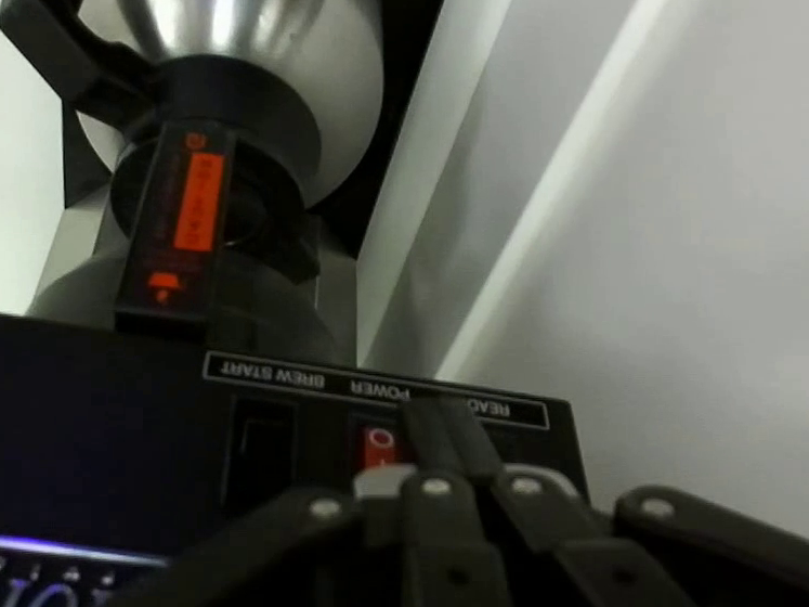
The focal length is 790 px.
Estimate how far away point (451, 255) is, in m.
0.53
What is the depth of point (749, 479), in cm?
25.3
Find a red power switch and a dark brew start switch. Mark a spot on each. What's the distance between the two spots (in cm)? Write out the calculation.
Red power switch: at (378, 446), depth ≈ 19.6 cm
Dark brew start switch: at (260, 452), depth ≈ 18.8 cm
Offset across the image ≈ 2.9 cm
Depth offset = 19.6 − 18.8 = 0.8 cm
Straight-line distance = √(offset across the image² + depth offset²) = √(2.9² + 0.8²) = 3.0 cm
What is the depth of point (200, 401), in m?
0.19
